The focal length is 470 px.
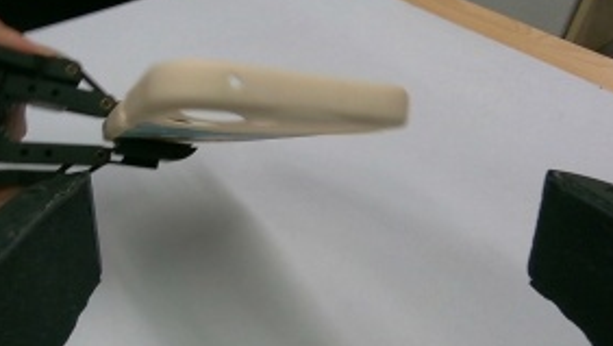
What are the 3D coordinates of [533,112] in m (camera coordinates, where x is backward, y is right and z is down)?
(-0.386, 0.179, -0.049)

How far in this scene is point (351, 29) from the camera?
47.5 centimetres

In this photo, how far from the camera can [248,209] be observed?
0.302 meters

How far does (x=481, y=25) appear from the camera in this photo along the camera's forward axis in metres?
0.530

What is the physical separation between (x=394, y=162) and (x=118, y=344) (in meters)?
0.211

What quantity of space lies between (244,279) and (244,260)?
13mm

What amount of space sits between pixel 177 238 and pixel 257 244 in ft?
0.162

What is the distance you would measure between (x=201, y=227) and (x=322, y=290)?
0.085 m

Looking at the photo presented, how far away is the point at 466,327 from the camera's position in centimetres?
25.4

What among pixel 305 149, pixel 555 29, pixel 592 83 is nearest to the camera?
pixel 305 149

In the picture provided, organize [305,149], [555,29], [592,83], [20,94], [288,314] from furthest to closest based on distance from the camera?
[555,29], [592,83], [305,149], [288,314], [20,94]

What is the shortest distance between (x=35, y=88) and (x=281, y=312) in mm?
165

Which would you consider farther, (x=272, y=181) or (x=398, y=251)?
(x=272, y=181)

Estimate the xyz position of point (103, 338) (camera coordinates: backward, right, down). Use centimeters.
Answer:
(-23.8, -10.5, 8.5)

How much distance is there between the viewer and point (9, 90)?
20.1 cm

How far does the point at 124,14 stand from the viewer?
1.605 feet

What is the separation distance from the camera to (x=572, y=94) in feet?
1.329

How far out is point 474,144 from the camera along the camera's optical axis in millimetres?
357

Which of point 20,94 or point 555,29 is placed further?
point 555,29

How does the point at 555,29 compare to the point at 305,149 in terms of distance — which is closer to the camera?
the point at 305,149

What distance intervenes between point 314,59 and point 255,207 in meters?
0.185

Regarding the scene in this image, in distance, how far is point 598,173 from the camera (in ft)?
1.113

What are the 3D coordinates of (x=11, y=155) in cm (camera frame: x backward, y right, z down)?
(-20.0, -13.1, -0.8)
